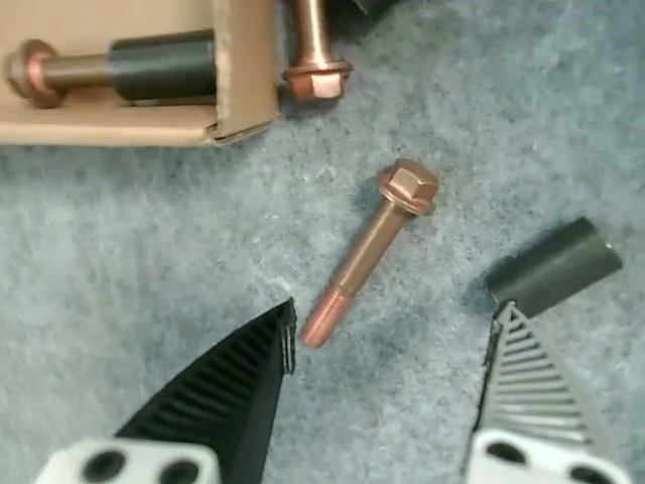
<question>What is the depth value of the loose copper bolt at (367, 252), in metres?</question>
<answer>0.148 metres.</answer>
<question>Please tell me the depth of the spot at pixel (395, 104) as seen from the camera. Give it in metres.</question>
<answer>0.138 metres.</answer>
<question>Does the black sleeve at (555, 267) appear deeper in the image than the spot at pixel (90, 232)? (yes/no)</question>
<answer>No.</answer>
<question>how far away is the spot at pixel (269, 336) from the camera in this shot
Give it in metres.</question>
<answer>0.114 metres.</answer>
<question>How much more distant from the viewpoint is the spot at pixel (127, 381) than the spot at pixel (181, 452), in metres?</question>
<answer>0.123 metres.</answer>
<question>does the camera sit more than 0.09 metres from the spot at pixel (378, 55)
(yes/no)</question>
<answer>Yes.</answer>
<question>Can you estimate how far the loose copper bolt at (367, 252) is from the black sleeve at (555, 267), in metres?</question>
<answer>0.055 metres.</answer>
